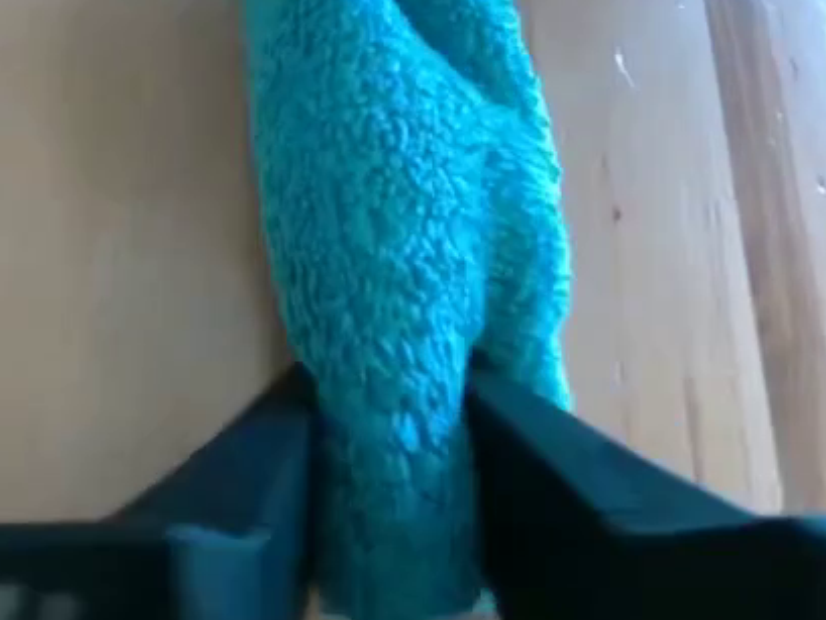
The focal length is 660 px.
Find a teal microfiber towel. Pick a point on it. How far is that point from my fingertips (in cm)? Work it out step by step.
Where the fingertips would meet: pixel (388, 387), depth ≈ 10.9 cm
Teal microfiber towel: pixel (402, 138), depth ≈ 8.9 cm
Ahead = object depth - fingertip depth = 8.9 - 10.9 = -2.0 cm
Right of the fingertips ≈ 0.0 cm
Down from the fingertips ≈ -3.7 cm
Distance = √(ahead² + right² + down²) = √((-2.0)² + 0.0² + (-3.7)²) = 4.2 cm
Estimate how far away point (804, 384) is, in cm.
10.7
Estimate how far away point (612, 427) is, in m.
0.10
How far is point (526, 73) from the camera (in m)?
0.10
